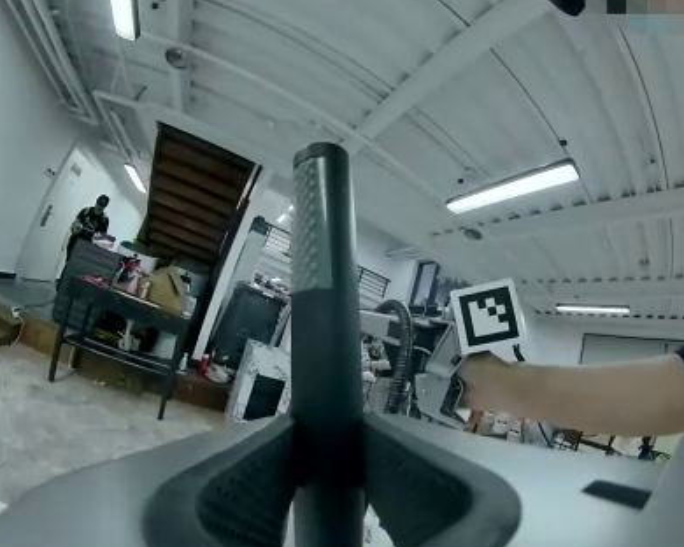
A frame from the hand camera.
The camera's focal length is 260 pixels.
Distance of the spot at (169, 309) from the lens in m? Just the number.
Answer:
1.98
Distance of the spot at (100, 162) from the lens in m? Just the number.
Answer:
3.15
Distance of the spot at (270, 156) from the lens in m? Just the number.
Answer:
2.59
